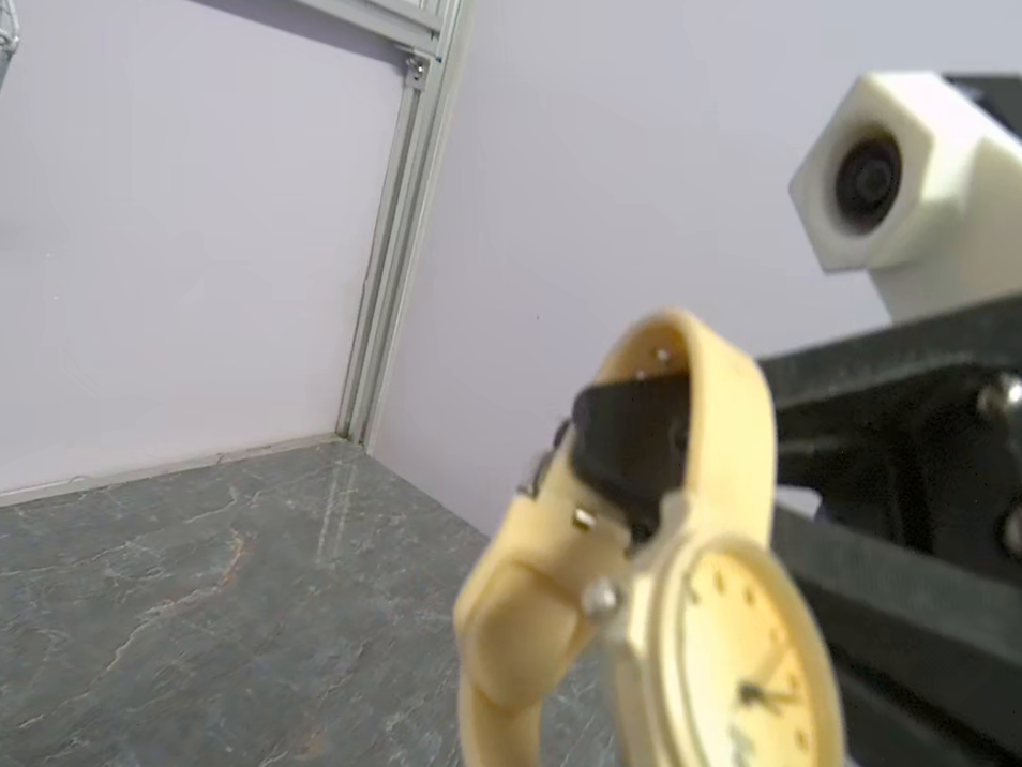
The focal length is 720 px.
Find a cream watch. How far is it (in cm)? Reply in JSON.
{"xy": [696, 611], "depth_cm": 7.5}
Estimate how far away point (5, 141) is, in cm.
48.3
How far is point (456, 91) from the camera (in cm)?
71.4
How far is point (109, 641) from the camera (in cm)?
45.4
